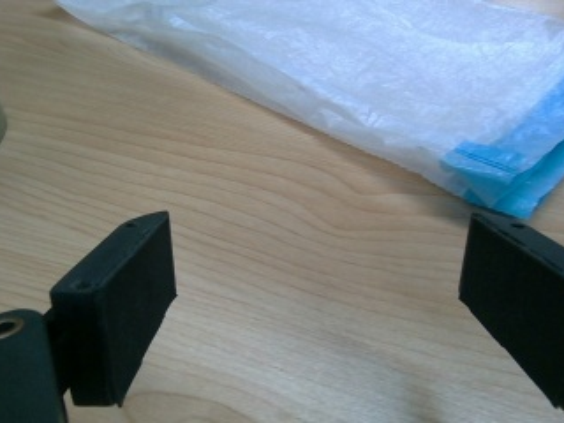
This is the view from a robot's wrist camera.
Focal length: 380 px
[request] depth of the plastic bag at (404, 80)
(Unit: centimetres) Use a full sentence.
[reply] Along the camera's viewing axis, the plastic bag at (404, 80) is 24.6 cm out.
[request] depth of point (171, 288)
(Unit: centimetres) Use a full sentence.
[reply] Along the camera's viewing axis, point (171, 288) is 9.8 cm out.
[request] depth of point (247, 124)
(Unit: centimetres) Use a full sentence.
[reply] Along the camera's viewing axis, point (247, 124) is 23.0 cm out.
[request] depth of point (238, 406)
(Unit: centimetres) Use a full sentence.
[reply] Along the camera's viewing axis, point (238, 406) is 11.8 cm out.
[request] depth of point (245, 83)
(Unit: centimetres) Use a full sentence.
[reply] Along the camera's viewing axis, point (245, 83) is 26.0 cm out.
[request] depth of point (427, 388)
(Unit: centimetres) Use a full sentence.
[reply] Along the camera's viewing axis, point (427, 388) is 11.8 cm out.
